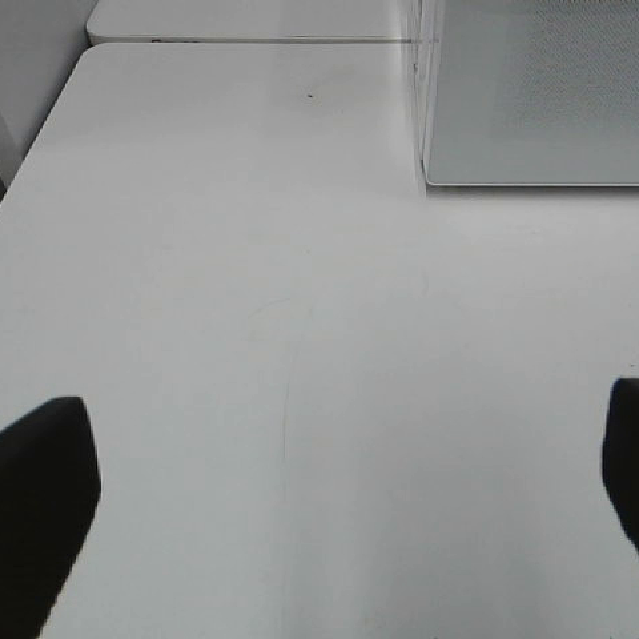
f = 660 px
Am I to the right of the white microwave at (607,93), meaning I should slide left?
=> no
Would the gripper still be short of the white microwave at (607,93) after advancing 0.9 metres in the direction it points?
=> no
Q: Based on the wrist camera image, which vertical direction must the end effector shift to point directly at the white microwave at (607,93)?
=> up
